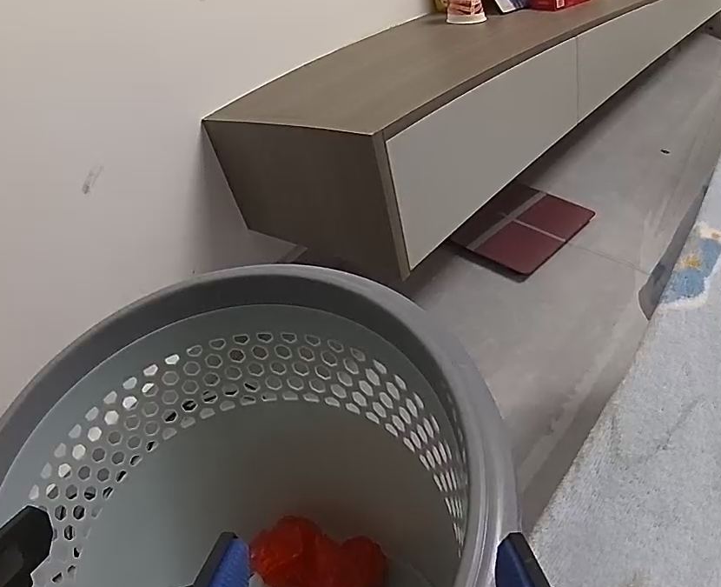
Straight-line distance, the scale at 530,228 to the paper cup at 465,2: 45.2 centimetres.
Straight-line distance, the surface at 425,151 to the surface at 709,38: 261.9 centimetres.
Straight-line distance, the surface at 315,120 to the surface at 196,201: 24.9 centimetres.
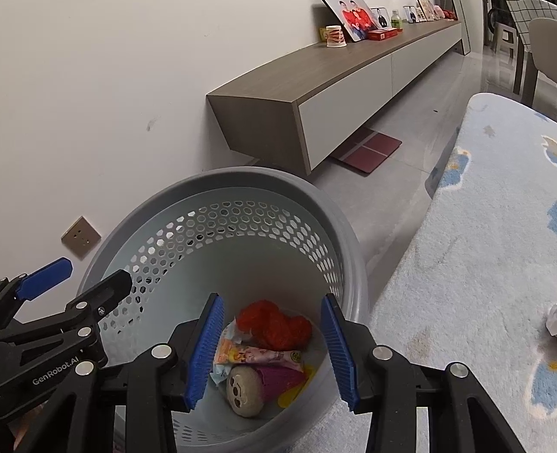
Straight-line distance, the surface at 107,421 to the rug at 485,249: 24.5 centimetres.
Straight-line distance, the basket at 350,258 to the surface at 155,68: 66.4 centimetres.
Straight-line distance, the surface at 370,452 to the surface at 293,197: 20.1 centimetres.
